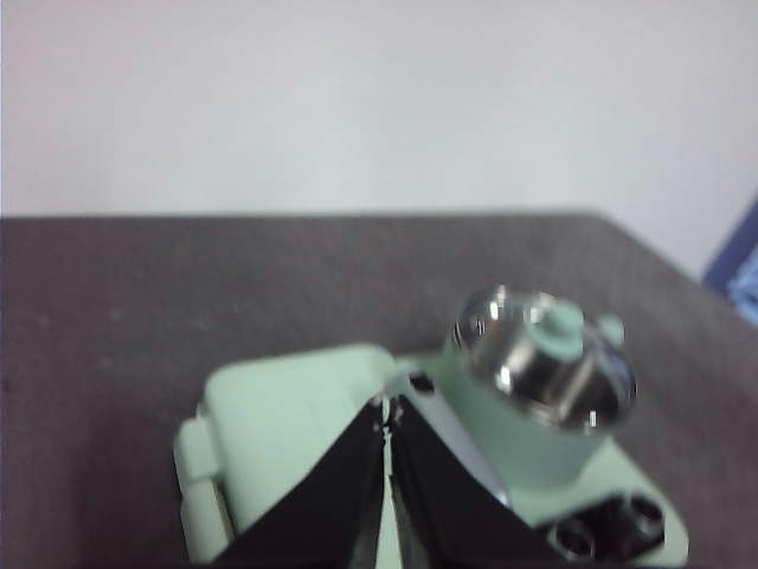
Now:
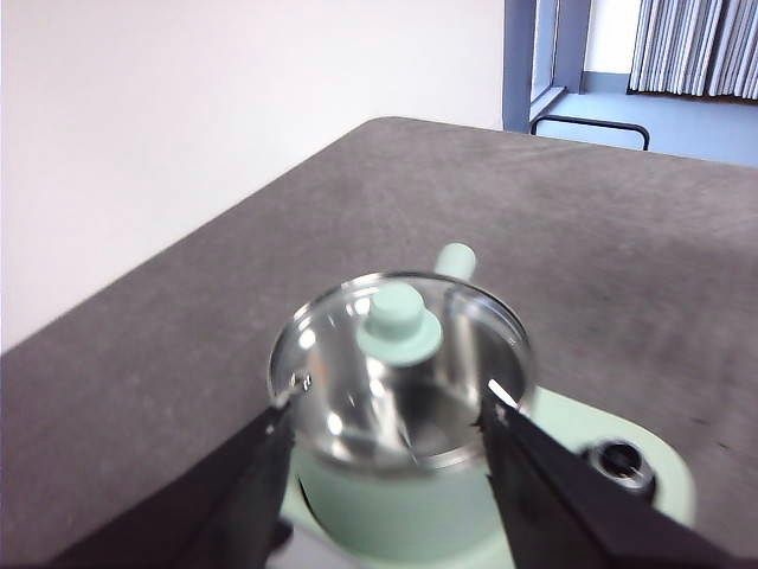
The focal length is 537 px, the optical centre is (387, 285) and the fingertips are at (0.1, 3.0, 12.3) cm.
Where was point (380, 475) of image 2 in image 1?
[498, 394]
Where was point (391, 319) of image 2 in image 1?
[557, 322]
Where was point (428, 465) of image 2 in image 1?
[529, 406]
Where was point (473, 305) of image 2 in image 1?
[603, 358]
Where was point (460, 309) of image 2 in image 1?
[595, 354]
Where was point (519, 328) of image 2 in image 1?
[629, 387]
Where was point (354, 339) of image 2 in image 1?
[520, 326]
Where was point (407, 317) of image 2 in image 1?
[568, 328]
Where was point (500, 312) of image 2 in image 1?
[622, 373]
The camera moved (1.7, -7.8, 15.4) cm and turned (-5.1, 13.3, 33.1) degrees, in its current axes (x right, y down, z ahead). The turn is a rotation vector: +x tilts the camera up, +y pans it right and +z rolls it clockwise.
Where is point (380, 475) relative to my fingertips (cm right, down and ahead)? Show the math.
Match in image 1: (498, 394)
Lens distortion: small
Corrected for the turn = (498, 394) rotated by (5.1, -13.3, -33.1) degrees = (404, 304)
Shift in y = 304 - 475 = -171 px
Pixels from centre = 304 - 285 = 19 px
Depth = (focal length * move down - pixels from centre * move ahead) / shift = (537 * (-7.8) - 19 * 15.4) / (-171) = (-4188.6 - 292.6) / (-171) = -4481.2 / (-171) = 26.2 cm
Right of the camera = (x - centre x) * depth / focal length = (380 - 387) * 26.2 / 537 = -0.3 cm
Down from the camera = (y - centre y) * depth / focal length = (475 - 285) * 26.2 / 537 = 9.3 cm
Offset = (right, down, depth) - fingertips = (-0.3, 9.3, 26.2) - (0.1, 3.0, 12.3) = (-0.4, 6.3, 13.9) cm
Between the fingers? no
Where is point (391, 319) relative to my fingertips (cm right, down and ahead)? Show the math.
Match in image 1: (557, 322)
Lens distortion: small
Corrected for the turn = (557, 322) rotated by (5.1, -13.3, -33.1) degrees = (414, 215)
Shift in y = 215 - 319 = -104 px
Pixels from centre = 215 - 285 = -70 px
Depth = (focal length * move down - pixels from centre * move ahead) / shift = (537 * (-7.8) - (-70) * 15.4) / (-104) = (-4188.6 - (-1078)) / (-104) = -3110.6 / (-104) = 29.9 cm
Right of the camera = (x - centre x) * depth / focal length = (391 - 387) * 29.9 / 537 = 0.2 cm
Down from the camera = (y - centre y) * depth / focal length = (319 - 285) * 29.9 / 537 = 1.9 cm
Offset = (right, down, depth) - fingertips = (0.2, 1.9, 29.9) - (0.1, 3.0, 12.3) = (0.1, -1.1, 17.6) cm
Between the fingers? no
